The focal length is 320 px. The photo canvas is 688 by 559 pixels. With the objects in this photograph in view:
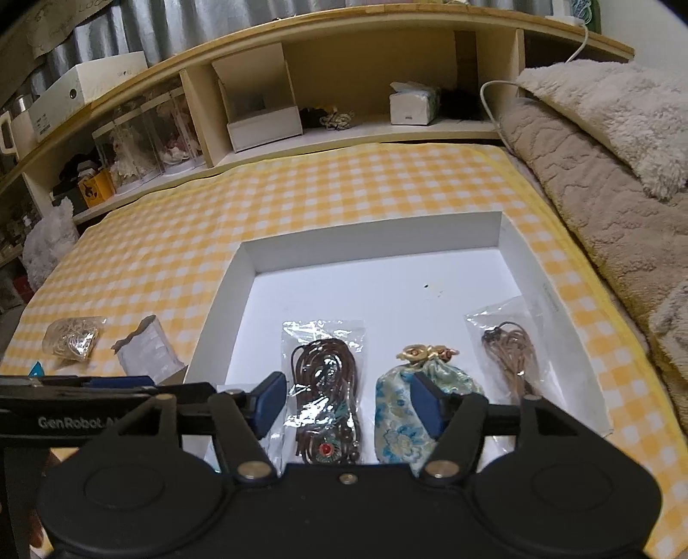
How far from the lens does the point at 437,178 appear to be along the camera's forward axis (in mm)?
489

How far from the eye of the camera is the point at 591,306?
28.5cm

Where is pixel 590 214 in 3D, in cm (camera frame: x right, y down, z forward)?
(30.2, -10.7, 31.0)

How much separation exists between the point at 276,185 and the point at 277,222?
0.402 ft

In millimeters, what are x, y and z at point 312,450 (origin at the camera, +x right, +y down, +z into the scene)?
(-29, 113, 220)

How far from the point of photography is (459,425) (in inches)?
2.91

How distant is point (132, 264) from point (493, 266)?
1.810 ft

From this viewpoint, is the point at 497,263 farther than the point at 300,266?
No

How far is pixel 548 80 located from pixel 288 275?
538mm

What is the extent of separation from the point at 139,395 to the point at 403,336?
0.23m

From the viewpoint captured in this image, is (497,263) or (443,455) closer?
(443,455)

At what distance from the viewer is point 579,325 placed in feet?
0.89

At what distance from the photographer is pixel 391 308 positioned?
31.9 centimetres

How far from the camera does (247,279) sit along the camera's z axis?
371 mm

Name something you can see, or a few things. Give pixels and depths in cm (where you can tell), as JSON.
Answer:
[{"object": "blue floral drawstring pouch", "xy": [400, 409], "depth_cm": 20.5}, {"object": "lighter brown cord", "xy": [508, 348]}, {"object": "dark brown cord necklace", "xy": [325, 379]}]

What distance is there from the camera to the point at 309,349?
28.5cm

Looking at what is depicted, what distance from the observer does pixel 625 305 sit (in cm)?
26.8

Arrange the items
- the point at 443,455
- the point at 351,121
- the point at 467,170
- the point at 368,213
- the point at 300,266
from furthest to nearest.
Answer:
1. the point at 351,121
2. the point at 467,170
3. the point at 368,213
4. the point at 300,266
5. the point at 443,455
